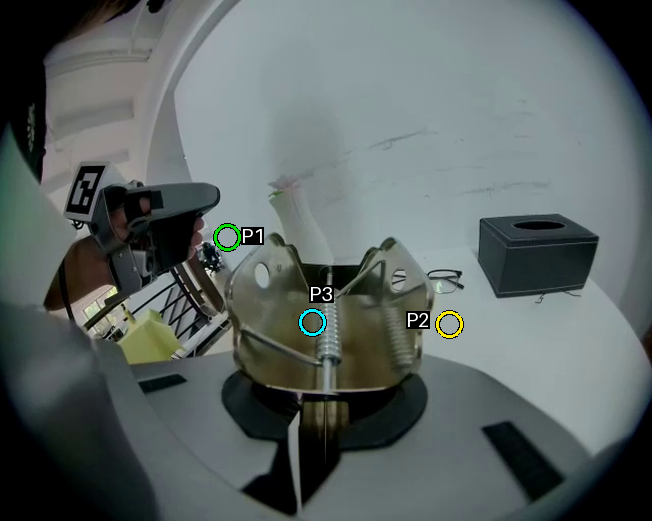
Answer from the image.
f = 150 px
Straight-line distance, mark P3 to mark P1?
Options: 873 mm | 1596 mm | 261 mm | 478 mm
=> 873 mm
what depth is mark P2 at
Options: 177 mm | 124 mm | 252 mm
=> 177 mm
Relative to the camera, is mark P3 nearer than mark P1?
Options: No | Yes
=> Yes
